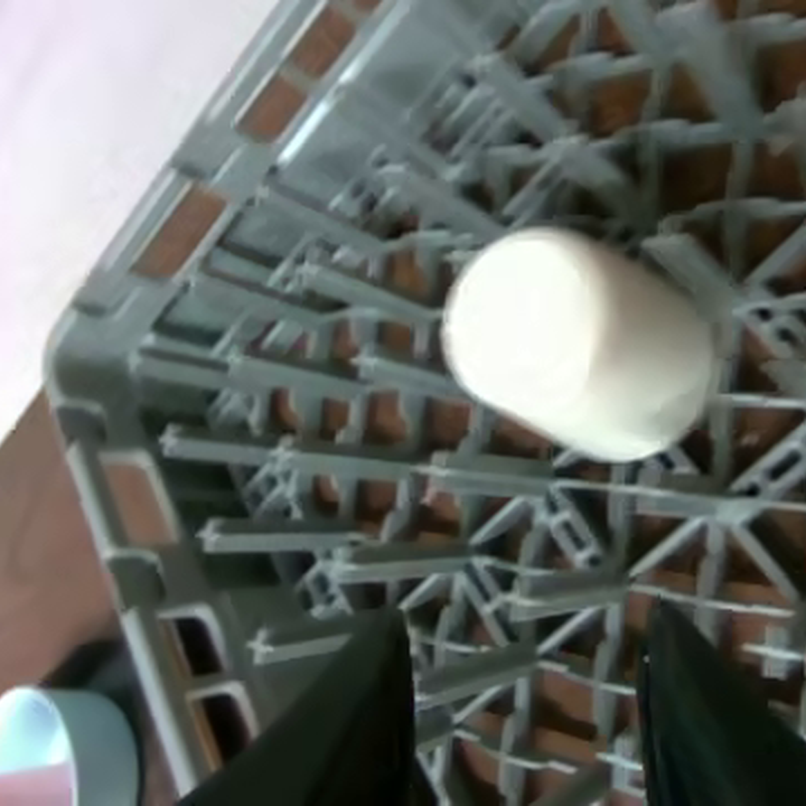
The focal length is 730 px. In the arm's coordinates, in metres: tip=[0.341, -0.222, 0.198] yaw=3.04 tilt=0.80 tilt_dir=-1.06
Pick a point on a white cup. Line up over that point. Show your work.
White cup: pixel (578, 343)
Going straight down, the gripper lands at: (793, 588)
Offset right in the image ≈ -0.037 m
Offset up in the image ≈ 0.073 m
Image right, in the arm's axes = (cos(yaw), sin(yaw)) = (cos(3.04), sin(3.04)) = (-0.995, 0.101)
Image up, in the arm's axes = (-sin(yaw), cos(yaw)) = (-0.101, -0.995)
Move = offset right · image right + offset up · image up = -0.037 · (-0.995, 0.101) + 0.073 · (-0.101, -0.995) = (0.029, -0.076) m
Goal = tip + move = (0.341, -0.222) + (0.029, -0.076) = (0.370, -0.298) m
Length of the move = √(0.029² + (-0.076)²) = 0.081 m
Lined up already (within 0.02 m)? 0.081 ≥ 0.02, so no
